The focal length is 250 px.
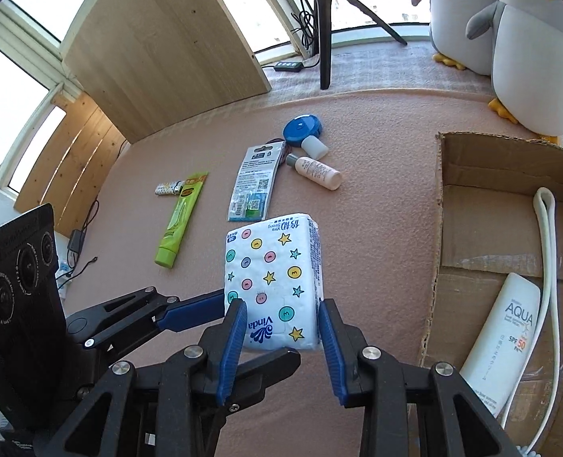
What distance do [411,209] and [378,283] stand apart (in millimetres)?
74

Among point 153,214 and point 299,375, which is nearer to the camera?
point 299,375

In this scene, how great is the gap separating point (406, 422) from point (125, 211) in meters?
0.586

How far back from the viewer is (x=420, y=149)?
22.1cm

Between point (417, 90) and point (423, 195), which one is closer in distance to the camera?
point (423, 195)

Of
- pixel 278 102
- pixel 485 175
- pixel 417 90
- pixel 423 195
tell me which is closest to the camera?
pixel 485 175

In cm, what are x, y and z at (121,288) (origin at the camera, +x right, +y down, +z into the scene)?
(-28.5, 10.4, 36.5)

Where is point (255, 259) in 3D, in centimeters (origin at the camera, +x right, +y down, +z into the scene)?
(-1.4, 1.7, 13.4)

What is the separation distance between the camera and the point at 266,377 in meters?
0.096

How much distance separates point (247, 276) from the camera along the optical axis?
0.132 m

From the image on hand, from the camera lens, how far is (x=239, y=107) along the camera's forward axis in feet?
1.387

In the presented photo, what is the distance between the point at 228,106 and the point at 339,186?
330 mm

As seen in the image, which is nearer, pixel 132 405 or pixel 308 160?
pixel 132 405

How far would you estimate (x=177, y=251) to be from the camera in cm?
31.5

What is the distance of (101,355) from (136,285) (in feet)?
0.935

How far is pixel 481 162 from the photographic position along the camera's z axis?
0.494 feet

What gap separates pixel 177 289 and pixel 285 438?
223 millimetres

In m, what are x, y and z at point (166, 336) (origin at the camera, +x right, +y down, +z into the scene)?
(-0.148, 0.137, 0.271)

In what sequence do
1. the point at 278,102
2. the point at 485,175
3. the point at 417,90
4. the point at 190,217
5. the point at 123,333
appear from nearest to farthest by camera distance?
1. the point at 123,333
2. the point at 485,175
3. the point at 417,90
4. the point at 190,217
5. the point at 278,102

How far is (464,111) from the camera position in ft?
0.691

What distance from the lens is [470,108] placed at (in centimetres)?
20.7

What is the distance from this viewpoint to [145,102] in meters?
0.499

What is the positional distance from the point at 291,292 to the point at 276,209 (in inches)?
6.47
